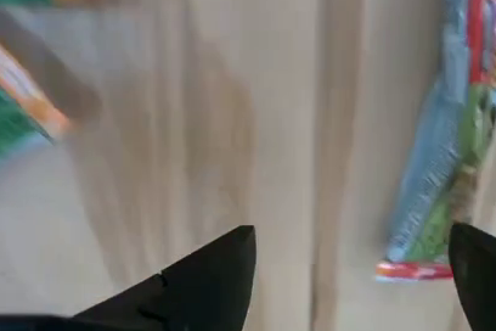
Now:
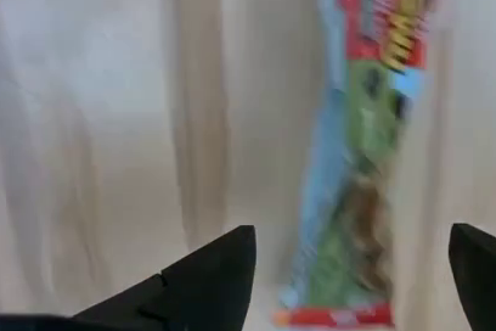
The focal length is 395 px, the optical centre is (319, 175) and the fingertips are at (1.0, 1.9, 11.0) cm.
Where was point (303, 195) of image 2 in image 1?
[405, 173]
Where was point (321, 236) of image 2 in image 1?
[429, 208]
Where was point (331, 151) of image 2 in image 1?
[431, 142]
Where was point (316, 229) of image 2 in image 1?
[421, 202]
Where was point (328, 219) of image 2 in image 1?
[435, 196]
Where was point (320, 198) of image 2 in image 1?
[421, 178]
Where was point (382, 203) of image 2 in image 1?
[475, 187]
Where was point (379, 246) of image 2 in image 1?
[467, 218]
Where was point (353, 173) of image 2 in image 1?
[459, 164]
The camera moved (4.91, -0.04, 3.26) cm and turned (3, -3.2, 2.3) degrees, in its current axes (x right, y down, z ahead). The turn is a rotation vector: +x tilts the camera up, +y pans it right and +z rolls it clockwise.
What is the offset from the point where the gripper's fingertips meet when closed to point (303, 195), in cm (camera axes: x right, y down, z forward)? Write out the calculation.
In image 1: (405, 173)
Lens distortion: small
With the camera's turn undone = (405, 173) rotated by (-3, 3.2, -2.3) degrees = (429, 190)
Shift in x = 429 - 303 = 126 px
Pixels from centre = 429 - 319 = 110 px
Depth = (focal length * move right - pixels from centre * move ahead) / shift = (395 * 4.91 - 110 * 3.26) / 126 = (1939.45 - 358.6) / 126 = 1580.85 / 126 = 12.5 cm
Right of the camera = (x - centre x) * depth / focal length = (303 - 319) * 12.5 / 395 = -0.5 cm
Down from the camera = (y - centre y) * depth / focal length = (195 - 175) * 12.5 / 395 = 0.6 cm
From the fingertips = (right, down, depth) - fingertips = (-0.5, 0.6, 12.5) - (1.0, 1.9, 11.0) = (-1.5, -1.3, 1.5) cm
Would closing now pinch that exact spot? no
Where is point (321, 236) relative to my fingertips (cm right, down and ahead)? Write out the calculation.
In image 1: (429, 208)
Lens distortion: small
With the camera's turn undone = (429, 208) rotated by (-3, 3.2, -2.3) degrees = (456, 225)
Shift in x = 456 - 321 = 135 px
Pixels from centre = 456 - 319 = 137 px
Depth = (focal length * move right - pixels from centre * move ahead) / shift = (395 * 4.91 - 137 * 3.26) / 135 = (1939.45 - 446.62) / 135 = 1492.83 / 135 = 11.1 cm
Right of the camera = (x - centre x) * depth / focal length = (321 - 319) * 11.1 / 395 = 0.1 cm
Down from the camera = (y - centre y) * depth / focal length = (236 - 175) * 11.1 / 395 = 1.7 cm
From the fingertips = (right, down, depth) - fingertips = (0.1, 1.7, 11.1) - (1.0, 1.9, 11.0) = (-0.9, -0.2, 0.1) cm
Would closing now pinch that exact spot? yes
